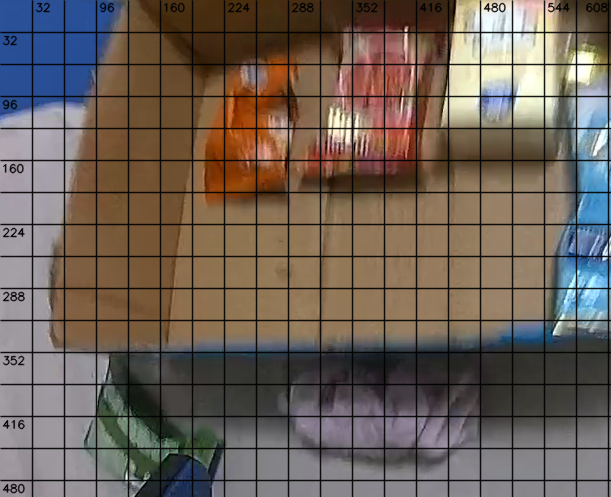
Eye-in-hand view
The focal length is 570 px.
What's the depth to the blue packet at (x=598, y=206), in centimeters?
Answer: 26.8 centimetres
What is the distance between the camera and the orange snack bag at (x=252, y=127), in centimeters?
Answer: 37.6 centimetres
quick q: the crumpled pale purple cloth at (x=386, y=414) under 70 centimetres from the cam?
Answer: yes
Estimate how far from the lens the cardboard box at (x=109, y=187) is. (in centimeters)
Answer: 35.3 centimetres
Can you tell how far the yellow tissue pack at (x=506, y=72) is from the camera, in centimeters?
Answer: 28.8 centimetres
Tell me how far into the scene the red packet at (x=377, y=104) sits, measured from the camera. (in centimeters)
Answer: 34.5 centimetres
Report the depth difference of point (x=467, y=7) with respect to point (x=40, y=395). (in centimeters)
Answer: -12.4 centimetres
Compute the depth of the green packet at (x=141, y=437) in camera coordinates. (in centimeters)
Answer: 34.1 centimetres
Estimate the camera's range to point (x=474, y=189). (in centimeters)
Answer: 32.6 centimetres
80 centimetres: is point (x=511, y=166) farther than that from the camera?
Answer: no
